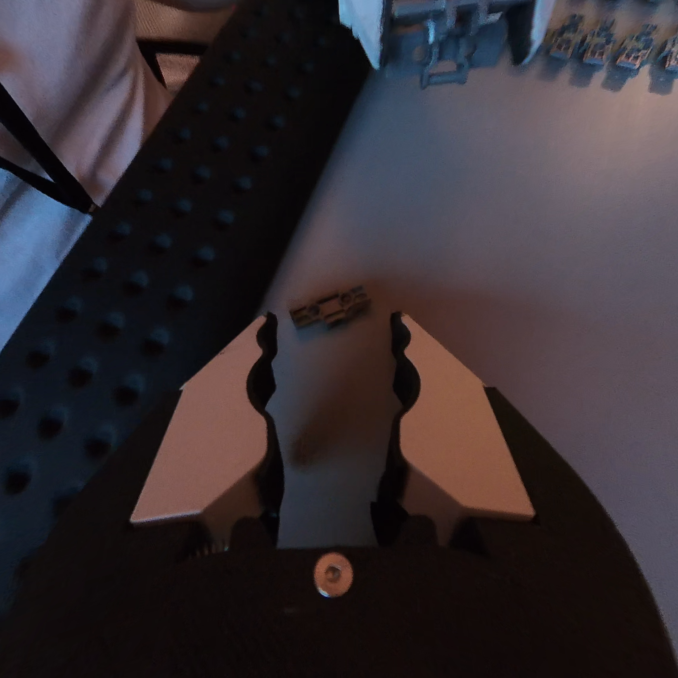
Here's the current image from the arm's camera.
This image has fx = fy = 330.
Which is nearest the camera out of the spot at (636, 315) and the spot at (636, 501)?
The spot at (636, 501)

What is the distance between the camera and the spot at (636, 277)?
0.156m

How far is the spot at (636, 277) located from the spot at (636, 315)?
0.020m

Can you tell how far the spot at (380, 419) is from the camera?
0.144m

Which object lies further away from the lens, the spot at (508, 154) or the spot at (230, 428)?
The spot at (508, 154)

